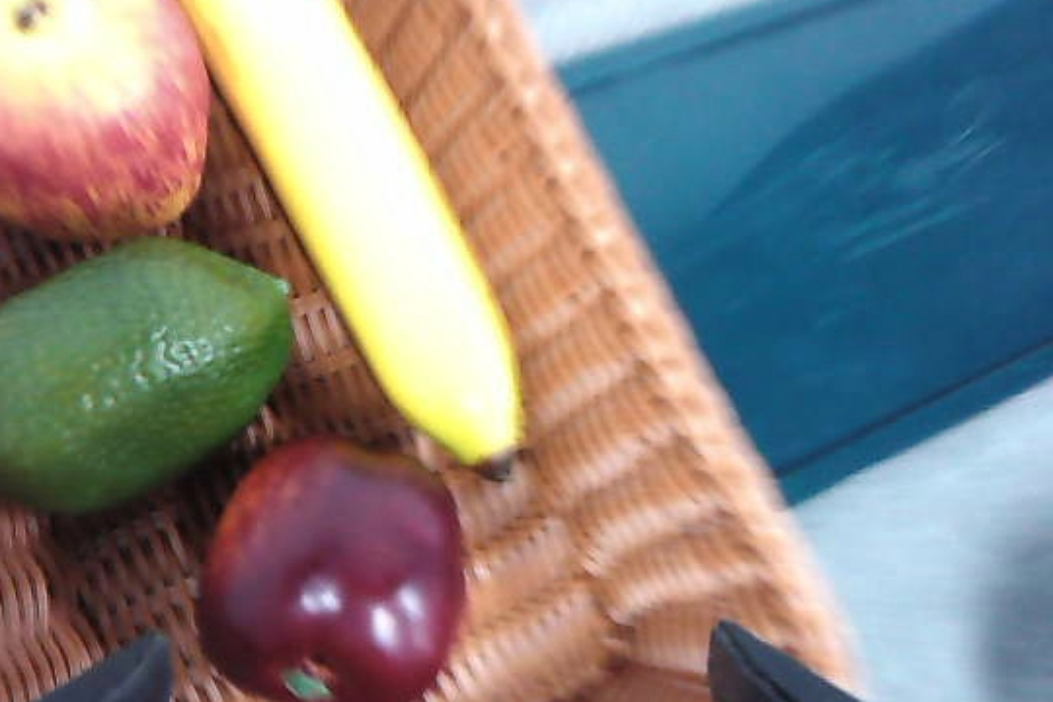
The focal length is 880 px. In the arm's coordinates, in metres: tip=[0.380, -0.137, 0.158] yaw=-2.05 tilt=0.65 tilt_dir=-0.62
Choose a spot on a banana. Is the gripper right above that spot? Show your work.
Banana: pixel (361, 205)
Where the gripper would land: (413, 669)
Error right in the picture: about -0.013 m
Error up in the picture: about 0.116 m
Picture right, in the arm's axes = (cos(yaw), sin(yaw)) = (cos(-2.05), sin(-2.05)) = (-0.461, -0.887)
Picture up, in the arm's axes = (-sin(yaw), cos(yaw)) = (0.887, -0.461)
Move = error right * picture right + error up * picture up = -0.013 * (-0.461, -0.887) + 0.116 * (0.887, -0.461) = (0.109, -0.042) m
New position = tip + move = (0.380, -0.137) + (0.109, -0.042) = (0.489, -0.179) m
Length of the move = sqrt(0.109^2 + (-0.042)^2) = 0.117 m
Lined up (within 0.02 m)? 0.117 >= 0.02, so no
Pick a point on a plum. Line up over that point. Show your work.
Plum: pixel (334, 578)
Where the gripper would land: (413, 669)
Error right in the picture: about -0.018 m
Error up in the picture: about 0.019 m
Picture right, in the arm's axes = (cos(yaw), sin(yaw)) = (cos(-2.05), sin(-2.05)) = (-0.461, -0.887)
Picture up, in the arm's axes = (-sin(yaw), cos(yaw)) = (0.887, -0.461)
Move = error right * picture right + error up * picture up = -0.018 * (-0.461, -0.887) + 0.019 * (0.887, -0.461) = (0.025, 0.007) m
New position = tip + move = (0.380, -0.137) + (0.025, 0.007) = (0.405, -0.130) m
Length of the move = sqrt(0.025^2 + 0.007^2) = 0.026 m
Already lined up (within 0.02 m)? 0.026 >= 0.02, so no
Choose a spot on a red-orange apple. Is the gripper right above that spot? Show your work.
Red-orange apple: pixel (49, 88)
Where the gripper would land: (413, 669)
Error right in the picture: about -0.082 m
Error up in the picture: about 0.124 m
Picture right, in the arm's axes = (cos(yaw), sin(yaw)) = (cos(-2.05), sin(-2.05)) = (-0.461, -0.887)
Picture up, in the arm's axes = (-sin(yaw), cos(yaw)) = (0.887, -0.461)
Move = error right * picture right + error up * picture up = -0.082 * (-0.461, -0.887) + 0.124 * (0.887, -0.461) = (0.148, 0.016) m
New position = tip + move = (0.380, -0.137) + (0.148, 0.016) = (0.528, -0.121) m
Length of the move = sqrt(0.148^2 + 0.016^2) = 0.149 m
Lined up (within 0.02 m)? 0.149 >= 0.02, so no
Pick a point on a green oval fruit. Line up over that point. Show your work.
Green oval fruit: pixel (119, 371)
Where the gripper would land: (413, 669)
Error right in the picture: about -0.066 m
Error up in the picture: about 0.065 m
Picture right, in the arm's axes = (cos(yaw), sin(yaw)) = (cos(-2.05), sin(-2.05)) = (-0.461, -0.887)
Picture up, in the arm's axes = (-sin(yaw), cos(yaw)) = (0.887, -0.461)
Move = error right * picture right + error up * picture up = -0.066 * (-0.461, -0.887) + 0.065 * (0.887, -0.461) = (0.088, 0.029) m
New position = tip + move = (0.380, -0.137) + (0.088, 0.029) = (0.468, -0.108) m
Length of the move = sqrt(0.088^2 + 0.029^2) = 0.093 m
Already lined up (within 0.02 m)? 0.093 >= 0.02, so no
